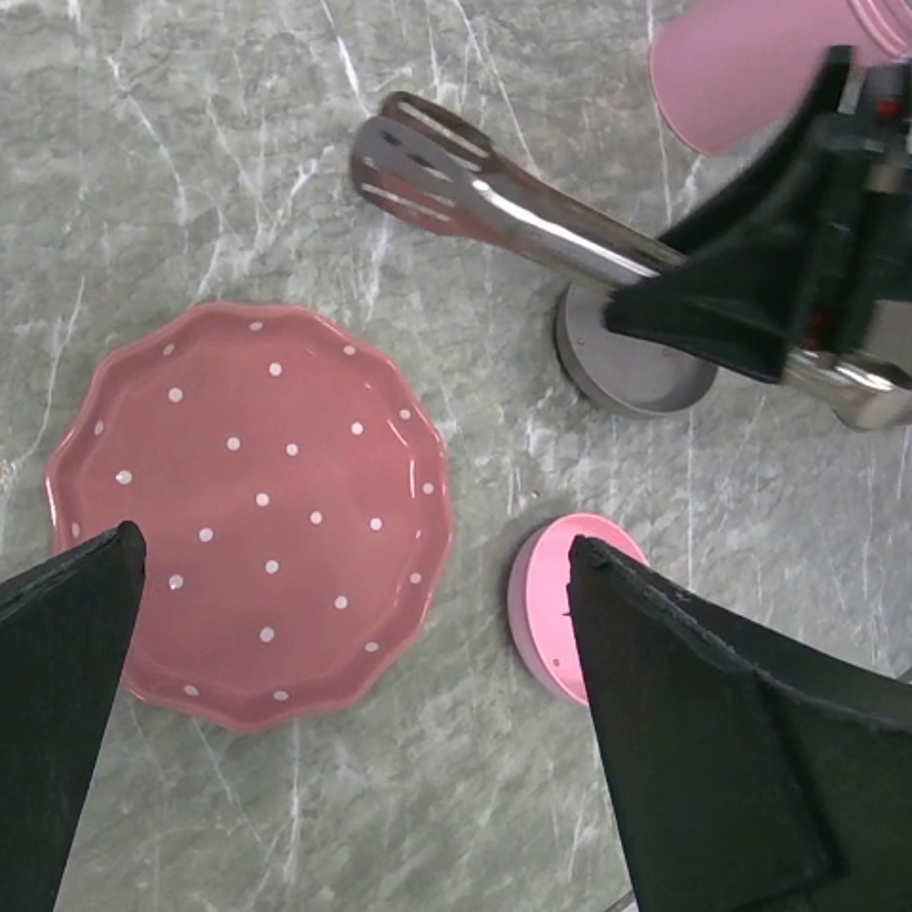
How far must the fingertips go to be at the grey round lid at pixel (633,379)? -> 38.3 centimeters.
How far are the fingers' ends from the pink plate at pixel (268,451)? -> 21.9 centimeters.
